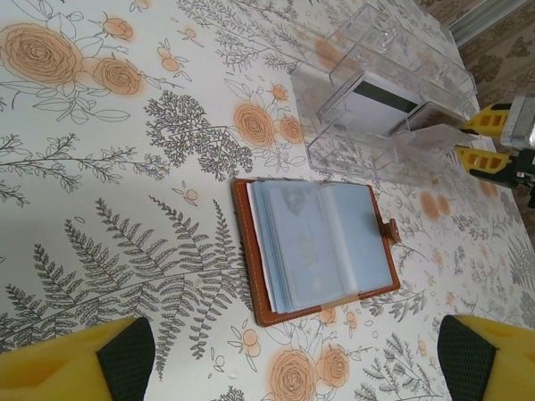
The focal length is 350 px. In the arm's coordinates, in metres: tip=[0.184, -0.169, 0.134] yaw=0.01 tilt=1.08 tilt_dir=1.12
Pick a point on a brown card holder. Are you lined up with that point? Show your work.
Brown card holder: at (317, 249)
Spot straight below the gripper: (143, 354)
Offset right in the picture ~ 0.115 m
Offset up in the picture ~ 0.078 m
Picture right, in the arm's axes = (cos(yaw), sin(yaw)) = (cos(0.01), sin(0.01)) = (1.000, 0.010)
Picture up, in the arm's axes = (-sin(yaw), cos(yaw)) = (-0.010, 1.000)
Move = offset right * picture right + offset up * picture up = 0.115 * (1.000, 0.010) + 0.078 * (-0.010, 1.000) = (0.114, 0.079) m
Goal = tip + move = (0.184, -0.169) + (0.114, 0.079) = (0.298, -0.090) m
Distance to move = sqrt(0.114**2 + 0.079**2) = 0.139 m
Lined up (within 0.02 m)? 0.139 >= 0.02, so no
